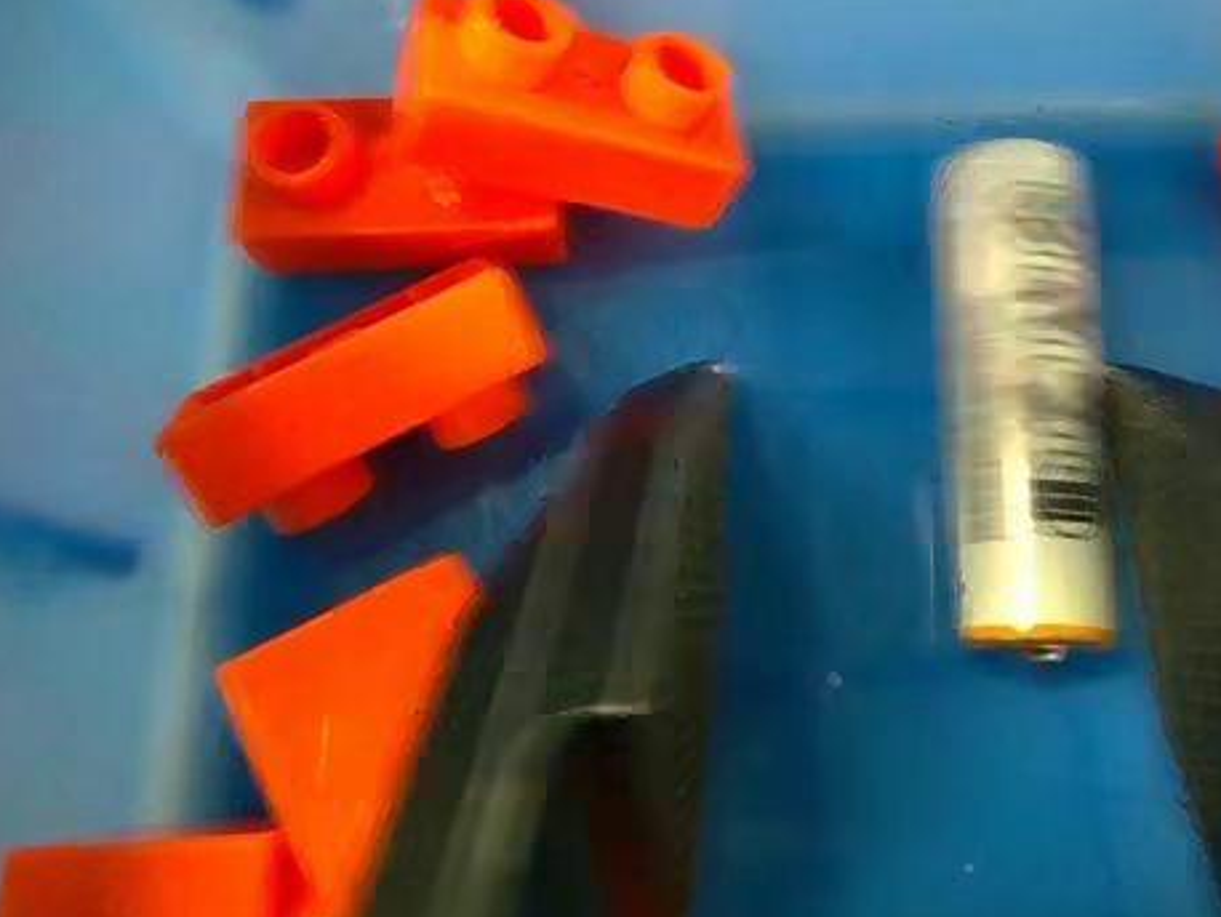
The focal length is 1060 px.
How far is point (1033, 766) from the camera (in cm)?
9.4
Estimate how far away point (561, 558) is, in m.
0.075
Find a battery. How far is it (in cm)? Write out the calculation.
Location: (1011, 230)
Opposite edges: (945, 403), (1099, 394)
Size in pixels = sqrt((1099 - 945)**2 + (403 - 394)**2) = 154 px
Real size ~ 1.5 cm
Depth = focal length * real size / size in pixels = 1060 * 1.5 / 154 = 10.3 cm
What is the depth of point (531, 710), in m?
0.063
